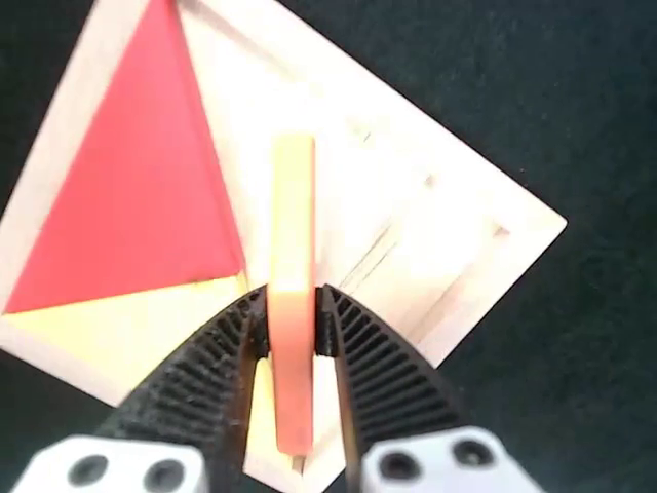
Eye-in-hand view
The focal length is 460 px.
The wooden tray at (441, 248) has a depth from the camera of 12.9 cm.
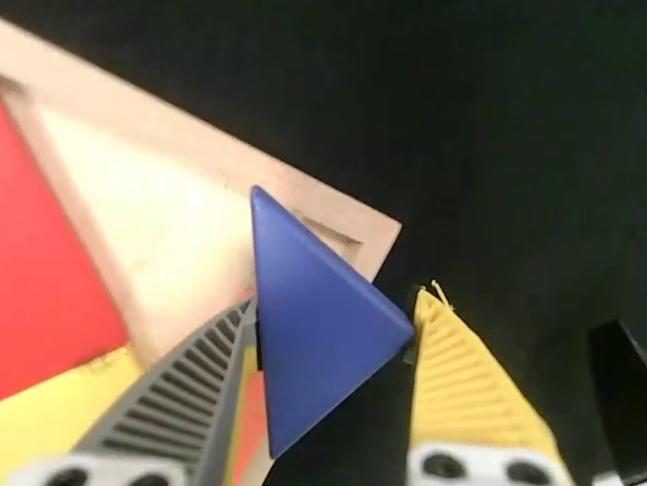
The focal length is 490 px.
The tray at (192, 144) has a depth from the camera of 12.6 cm.
